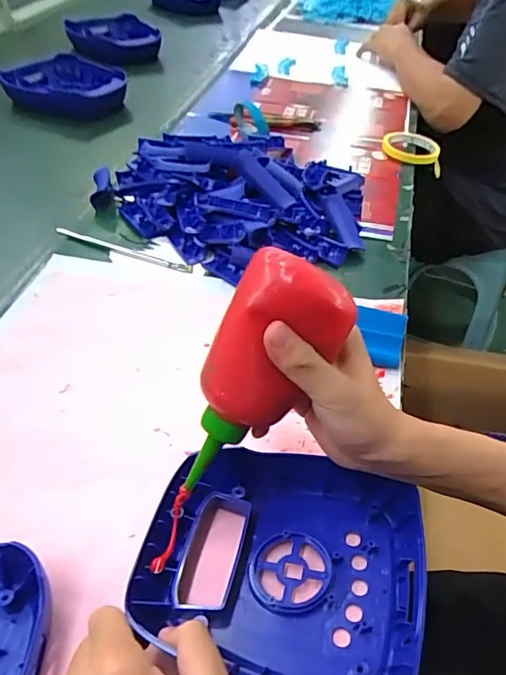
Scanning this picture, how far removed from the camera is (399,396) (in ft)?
1.475

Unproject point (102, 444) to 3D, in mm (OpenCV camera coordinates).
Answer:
(-125, 93, 415)

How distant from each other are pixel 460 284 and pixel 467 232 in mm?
515

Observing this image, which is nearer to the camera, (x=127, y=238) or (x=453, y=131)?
(x=127, y=238)

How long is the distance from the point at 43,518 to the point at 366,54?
1195 mm

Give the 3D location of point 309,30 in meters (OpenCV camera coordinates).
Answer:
(0.144, -0.698, 1.323)

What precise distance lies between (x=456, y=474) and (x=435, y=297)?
4.971ft

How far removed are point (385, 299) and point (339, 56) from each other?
0.870 metres

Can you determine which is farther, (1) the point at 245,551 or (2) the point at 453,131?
(2) the point at 453,131

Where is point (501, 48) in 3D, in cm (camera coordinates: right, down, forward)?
(43.7, -48.6, 92.8)

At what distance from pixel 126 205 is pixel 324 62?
0.729m

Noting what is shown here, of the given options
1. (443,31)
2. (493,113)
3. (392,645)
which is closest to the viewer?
(392,645)

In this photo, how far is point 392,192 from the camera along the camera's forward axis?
0.753 meters

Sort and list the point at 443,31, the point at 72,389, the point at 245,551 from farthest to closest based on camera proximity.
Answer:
the point at 443,31
the point at 72,389
the point at 245,551

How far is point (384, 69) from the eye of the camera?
1.181 metres

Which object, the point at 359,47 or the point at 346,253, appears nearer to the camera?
the point at 346,253

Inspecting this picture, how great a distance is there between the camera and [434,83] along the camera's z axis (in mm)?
977

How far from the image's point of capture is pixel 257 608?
0.295 meters

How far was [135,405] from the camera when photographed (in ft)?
1.459

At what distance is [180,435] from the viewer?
41.3 cm

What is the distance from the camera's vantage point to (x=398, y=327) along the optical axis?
0.499m

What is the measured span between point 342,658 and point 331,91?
102.6cm

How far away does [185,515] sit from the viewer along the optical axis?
0.331 m
